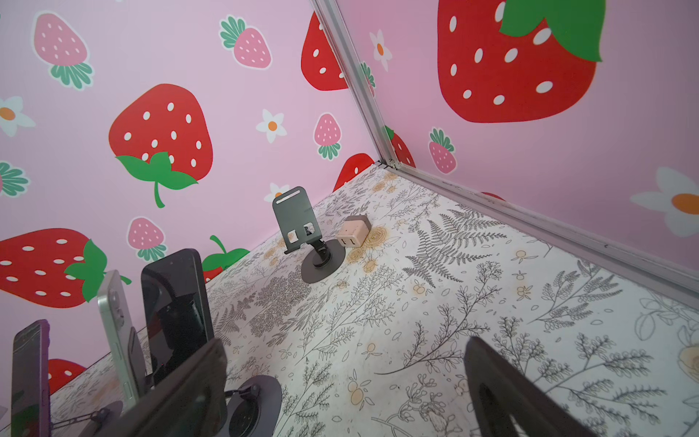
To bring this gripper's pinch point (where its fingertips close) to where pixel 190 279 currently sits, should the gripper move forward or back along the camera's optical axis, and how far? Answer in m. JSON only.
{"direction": "forward", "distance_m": 0.129}

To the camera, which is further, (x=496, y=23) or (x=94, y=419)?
(x=94, y=419)

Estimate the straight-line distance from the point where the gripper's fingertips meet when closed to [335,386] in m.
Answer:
0.184

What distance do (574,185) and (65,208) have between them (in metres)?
0.797

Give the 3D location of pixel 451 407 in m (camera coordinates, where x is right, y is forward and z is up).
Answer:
(0.081, 0.187, -0.140)

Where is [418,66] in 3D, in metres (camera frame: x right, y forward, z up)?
(0.108, 0.361, 0.201)

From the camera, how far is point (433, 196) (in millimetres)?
385

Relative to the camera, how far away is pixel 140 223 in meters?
0.511

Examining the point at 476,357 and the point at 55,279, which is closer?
the point at 476,357

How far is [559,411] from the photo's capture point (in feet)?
0.198

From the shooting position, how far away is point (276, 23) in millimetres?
477

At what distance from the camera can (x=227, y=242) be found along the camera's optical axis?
58.0cm

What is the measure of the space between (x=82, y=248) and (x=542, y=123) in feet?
2.568

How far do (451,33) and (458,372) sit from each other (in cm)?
32.6

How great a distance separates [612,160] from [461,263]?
0.503ft

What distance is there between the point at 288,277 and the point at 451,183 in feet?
1.119

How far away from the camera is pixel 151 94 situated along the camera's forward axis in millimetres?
450

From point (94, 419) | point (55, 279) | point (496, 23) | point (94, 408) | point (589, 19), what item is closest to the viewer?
point (589, 19)

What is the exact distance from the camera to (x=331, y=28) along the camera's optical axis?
489mm

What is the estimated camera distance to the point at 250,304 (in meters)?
0.411

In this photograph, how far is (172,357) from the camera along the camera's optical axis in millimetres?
221

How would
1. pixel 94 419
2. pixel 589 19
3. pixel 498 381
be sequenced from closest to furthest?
pixel 498 381 < pixel 589 19 < pixel 94 419

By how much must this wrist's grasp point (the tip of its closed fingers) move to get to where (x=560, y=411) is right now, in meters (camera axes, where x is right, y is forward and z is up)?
(0.054, -0.034, 0.004)

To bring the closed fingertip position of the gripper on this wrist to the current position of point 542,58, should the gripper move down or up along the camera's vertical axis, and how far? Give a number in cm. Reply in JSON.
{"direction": "up", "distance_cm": 17.6}

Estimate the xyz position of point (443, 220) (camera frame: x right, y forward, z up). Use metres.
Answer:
(0.136, 0.337, -0.010)

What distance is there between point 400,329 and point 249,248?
45.6 cm

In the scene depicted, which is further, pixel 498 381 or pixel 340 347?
pixel 340 347
